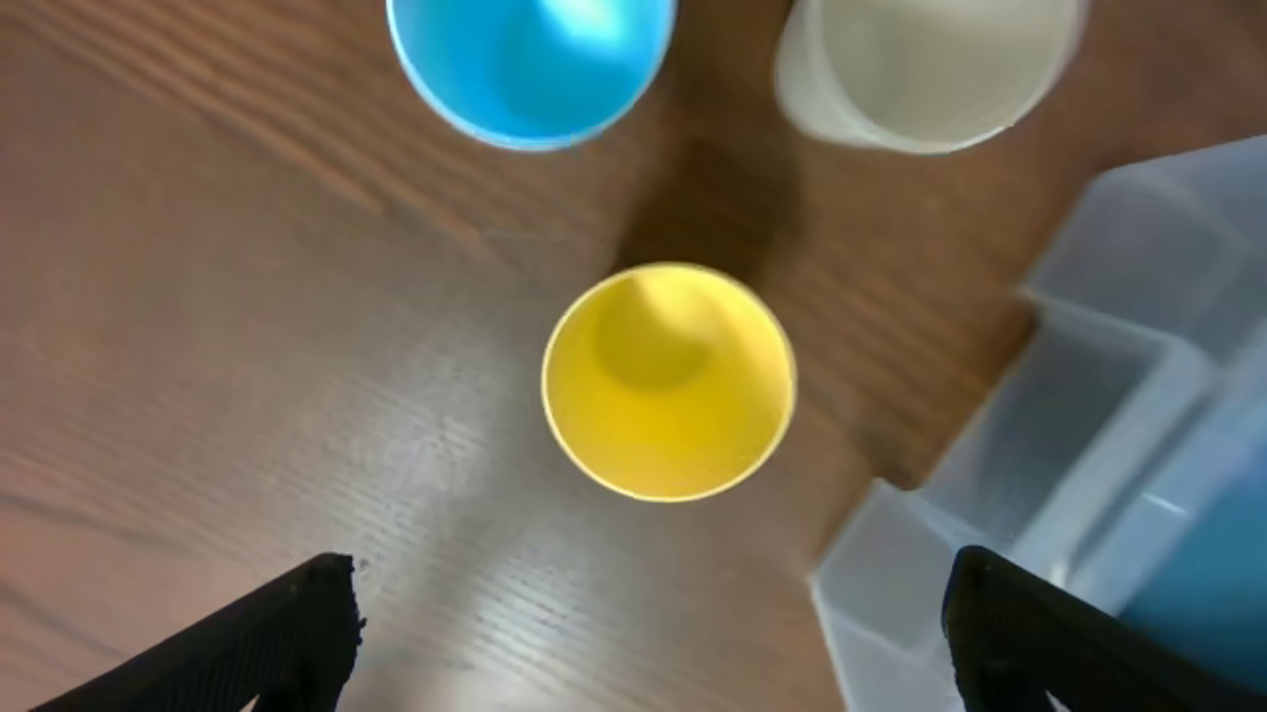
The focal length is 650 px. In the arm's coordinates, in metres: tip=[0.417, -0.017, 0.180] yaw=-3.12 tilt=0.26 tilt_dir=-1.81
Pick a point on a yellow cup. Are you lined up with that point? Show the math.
Yellow cup: at (672, 380)
Going straight down, the gripper lands at: (607, 349)
Offset right in the picture ≈ 0.028 m
Offset up in the picture ≈ -0.015 m
Picture right, in the arm's axes = (cos(yaw), sin(yaw)) = (cos(-3.12), sin(-3.12)) = (-1.000, -0.022)
Picture up, in the arm's axes = (-sin(yaw), cos(yaw)) = (0.022, -1.000)
Move = offset right · picture right + offset up · picture up = 0.028 · (-1.000, -0.022) + (-0.015) · (0.022, -1.000) = (-0.028, 0.014) m
New position = tip + move = (0.417, -0.017) + (-0.028, 0.014) = (0.389, -0.003) m
Length of the move = √((-0.028)² + 0.014²) = 0.031 m
Lined up (within 0.02 m)? 0.031 ≥ 0.02, so no
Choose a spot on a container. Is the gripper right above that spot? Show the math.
Container: at (1109, 416)
Going straight down, the gripper lands at: (607, 349)
Offset right in the picture ≈ 0.163 m
Offset up in the picture ≈ -0.008 m
Picture right, in the arm's axes = (cos(yaw), sin(yaw)) = (cos(-3.12), sin(-3.12)) = (-1.000, -0.022)
Picture up, in the arm's axes = (-sin(yaw), cos(yaw)) = (0.022, -1.000)
Move = offset right · picture right + offset up · picture up = 0.163 · (-1.000, -0.022) + (-0.008) · (0.022, -1.000) = (-0.163, 0.004) m
New position = tip + move = (0.417, -0.017) + (-0.163, 0.004) = (0.254, -0.013) m
Length of the move = √((-0.163)² + 0.004²) = 0.163 m
Lined up (within 0.02 m)? 0.163 ≥ 0.02, so no
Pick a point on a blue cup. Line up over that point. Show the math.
Blue cup: at (531, 60)
Going straight down, the gripper lands at: (607, 349)
Offset right in the picture ≈ -0.030 m
Offset up in the picture ≈ 0.115 m
Picture right, in the arm's axes = (cos(yaw), sin(yaw)) = (cos(-3.12), sin(-3.12)) = (-1.000, -0.022)
Picture up, in the arm's axes = (-sin(yaw), cos(yaw)) = (0.022, -1.000)
Move = offset right · picture right + offset up · picture up = -0.030 · (-1.000, -0.022) + 0.115 · (0.022, -1.000) = (0.033, -0.114) m
New position = tip + move = (0.417, -0.017) + (0.033, -0.114) = (0.450, -0.131) m
Length of the move = √(0.033² + (-0.114)²) = 0.119 m
Lined up to begin with (within 0.02 m)? 0.119 ≥ 0.02, so no
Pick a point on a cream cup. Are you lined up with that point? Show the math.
Cream cup: at (927, 72)
Going straight down, the gripper lands at: (607, 349)
Offset right in the picture ≈ 0.114 m
Offset up in the picture ≈ 0.107 m
Picture right, in the arm's axes = (cos(yaw), sin(yaw)) = (cos(-3.12), sin(-3.12)) = (-1.000, -0.022)
Picture up, in the arm's axes = (-sin(yaw), cos(yaw)) = (0.022, -1.000)
Move = offset right · picture right + offset up · picture up = 0.114 · (-1.000, -0.022) + 0.107 · (0.022, -1.000) = (-0.112, -0.110) m
New position = tip + move = (0.417, -0.017) + (-0.112, -0.110) = (0.305, -0.127) m
Length of the move = √((-0.112)² + (-0.110)²) = 0.157 m
Lined up (within 0.02 m)? 0.157 ≥ 0.02, so no
